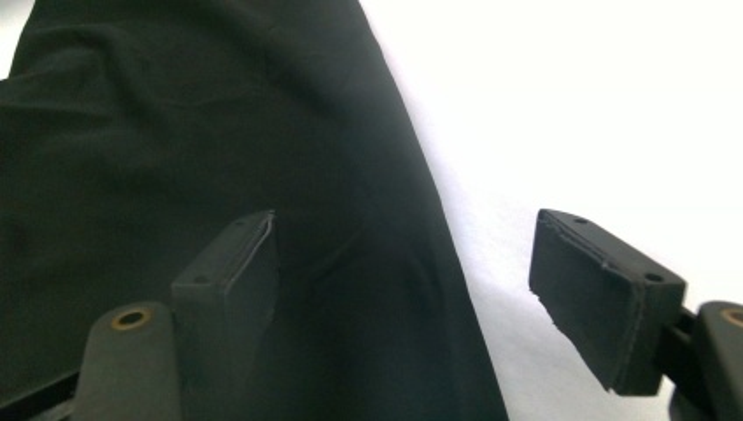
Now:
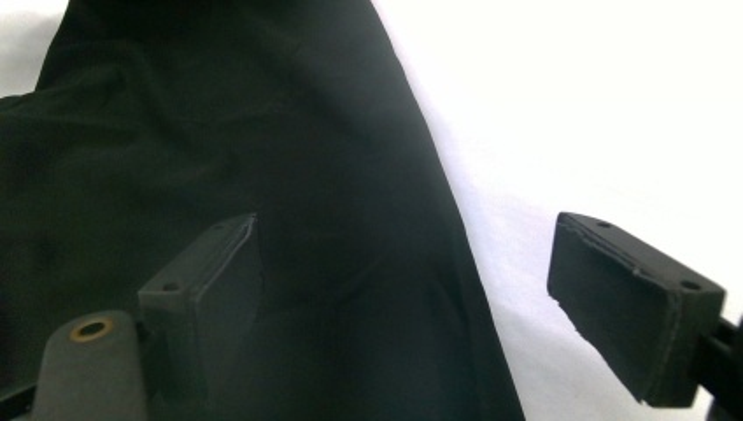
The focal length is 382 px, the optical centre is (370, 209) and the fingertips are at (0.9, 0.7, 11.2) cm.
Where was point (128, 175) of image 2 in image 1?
[102, 159]
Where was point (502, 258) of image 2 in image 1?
[480, 232]
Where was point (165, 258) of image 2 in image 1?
[141, 242]
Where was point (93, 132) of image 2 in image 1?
[67, 117]
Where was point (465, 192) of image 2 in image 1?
[441, 168]
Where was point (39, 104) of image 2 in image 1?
[11, 91]
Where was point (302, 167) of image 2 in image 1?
[277, 147]
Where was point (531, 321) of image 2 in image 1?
[510, 294]
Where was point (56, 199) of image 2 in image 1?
[30, 185]
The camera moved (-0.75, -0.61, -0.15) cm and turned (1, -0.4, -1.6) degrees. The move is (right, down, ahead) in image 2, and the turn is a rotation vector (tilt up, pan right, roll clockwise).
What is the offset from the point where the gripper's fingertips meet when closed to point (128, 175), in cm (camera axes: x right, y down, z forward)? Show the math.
Match in image 1: (102, 159)
Lens distortion: small
With the camera's turn undone = (102, 159) rotated by (-1, 0.4, 1.6) degrees = (108, 159)
Parallax in x = 108 - 128 = -20 px
Pixels from centre = 108 - 370 = -262 px
Depth = (focal length * move right - pixels from centre * move ahead) / parallax = (382 * (-0.75) - (-262) * (-0.15)) / (-20) = (-286.5 - 39.3) / (-20) = -325.8 / (-20) = 16.3 cm
Right of the camera = (x - centre x) * depth / focal length = (128 - 370) * 16.3 / 382 = -10.3 cm
Down from the camera = (y - centre y) * depth / focal length = (175 - 209) * 16.3 / 382 = -1.5 cm
From the fingertips = (right, down, depth) - fingertips = (-10.3, -1.5, 16.3) - (0.9, 0.7, 11.2) = (-11.2, -2.2, 5.1) cm
Would closing now pinch that exact spot? no
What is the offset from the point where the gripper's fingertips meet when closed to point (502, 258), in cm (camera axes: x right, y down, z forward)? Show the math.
Match in image 1: (480, 232)
Lens distortion: small
With the camera's turn undone = (480, 232) rotated by (-1, 0.4, 1.6) degrees = (482, 242)
Parallax in x = 482 - 502 = -20 px
Pixels from centre = 482 - 370 = 112 px
Depth = (focal length * move right - pixels from centre * move ahead) / parallax = (382 * (-0.75) - 112 * (-0.15)) / (-20) = (-286.5 - (-16.8)) / (-20) = -269.7 / (-20) = 13.5 cm
Right of the camera = (x - centre x) * depth / focal length = (502 - 370) * 13.5 / 382 = 4.7 cm
Down from the camera = (y - centre y) * depth / focal length = (258 - 209) * 13.5 / 382 = 1.7 cm
From the fingertips = (right, down, depth) - fingertips = (4.7, 1.7, 13.5) - (0.9, 0.7, 11.2) = (3.8, 1.0, 2.3) cm
Would closing now pinch that exact spot? no
